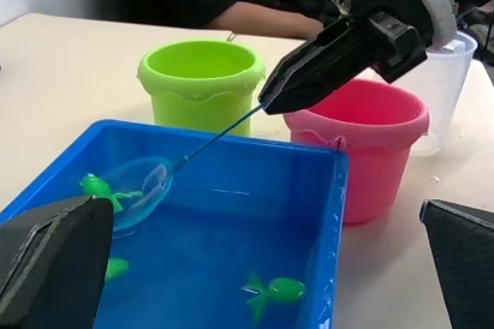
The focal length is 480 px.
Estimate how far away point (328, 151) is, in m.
0.302
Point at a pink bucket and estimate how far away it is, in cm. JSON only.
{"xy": [374, 132], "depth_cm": 29.3}
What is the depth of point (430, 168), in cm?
45.3
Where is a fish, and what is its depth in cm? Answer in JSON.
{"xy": [284, 291], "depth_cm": 29.1}
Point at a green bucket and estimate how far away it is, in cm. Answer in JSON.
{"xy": [201, 83], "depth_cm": 36.1}
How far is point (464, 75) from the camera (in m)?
0.424
